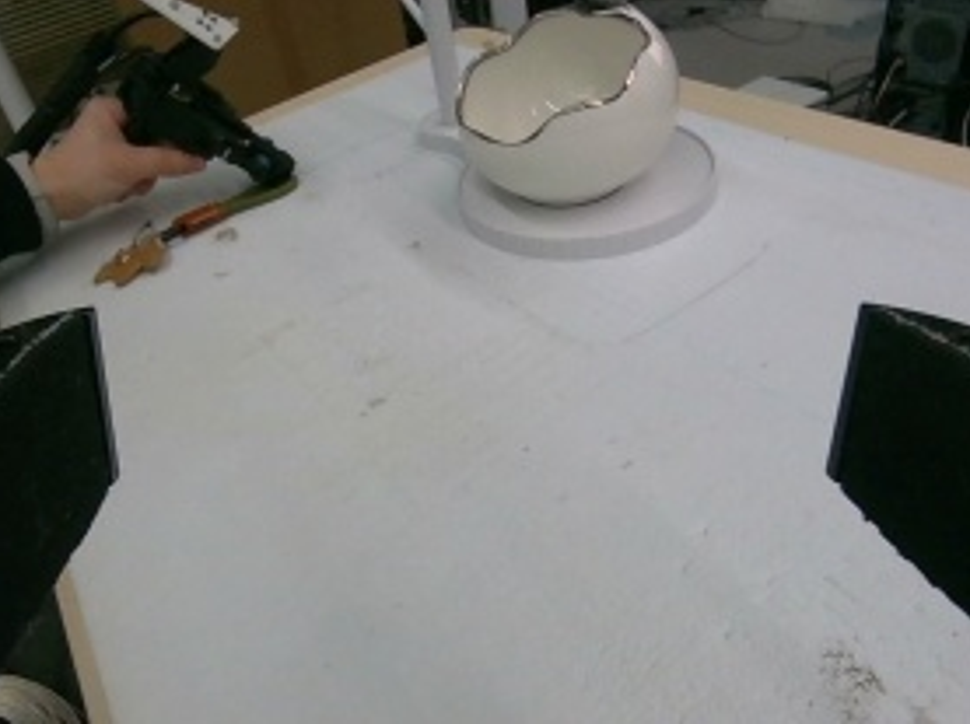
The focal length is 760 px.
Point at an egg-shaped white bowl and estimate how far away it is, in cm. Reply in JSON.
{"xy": [576, 127], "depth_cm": 41.3}
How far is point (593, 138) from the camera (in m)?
0.417
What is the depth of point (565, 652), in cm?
26.8
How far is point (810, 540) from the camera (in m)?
0.281
